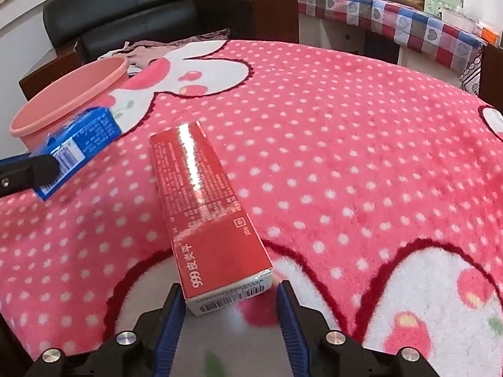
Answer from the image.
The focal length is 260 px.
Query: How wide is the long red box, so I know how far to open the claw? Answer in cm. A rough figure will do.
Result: 4
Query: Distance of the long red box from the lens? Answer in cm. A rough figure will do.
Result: 13
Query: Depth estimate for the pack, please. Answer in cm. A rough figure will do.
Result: 15
